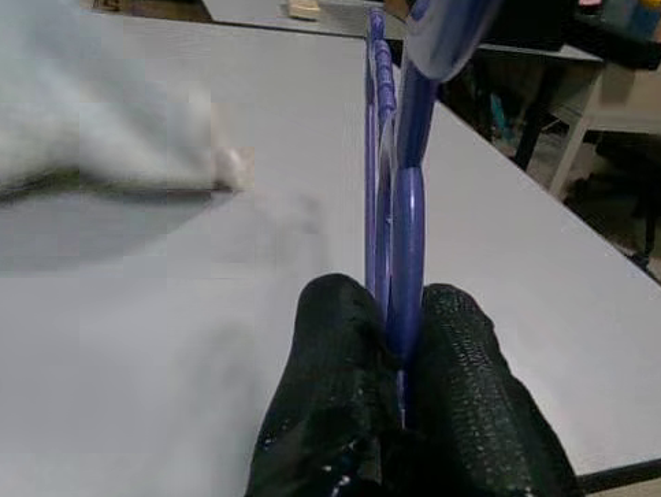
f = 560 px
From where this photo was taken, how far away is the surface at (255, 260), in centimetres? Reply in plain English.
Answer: 30.1cm from the camera.
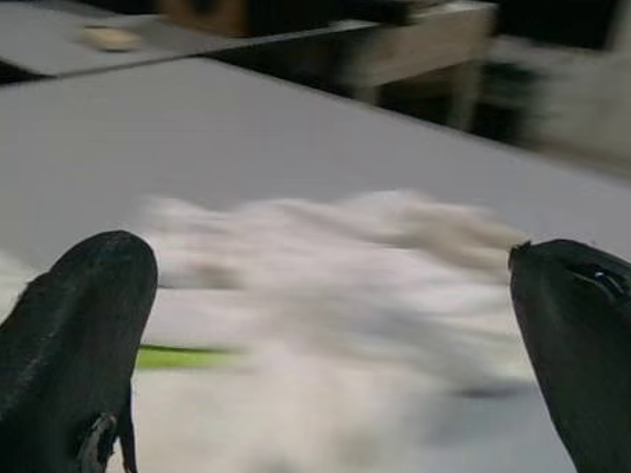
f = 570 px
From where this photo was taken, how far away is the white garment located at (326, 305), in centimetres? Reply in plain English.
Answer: 28.7cm from the camera.
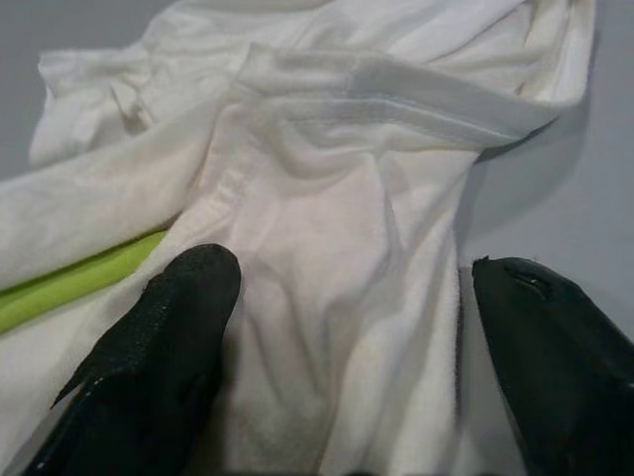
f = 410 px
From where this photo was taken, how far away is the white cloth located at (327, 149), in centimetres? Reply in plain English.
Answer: 10.7cm from the camera.
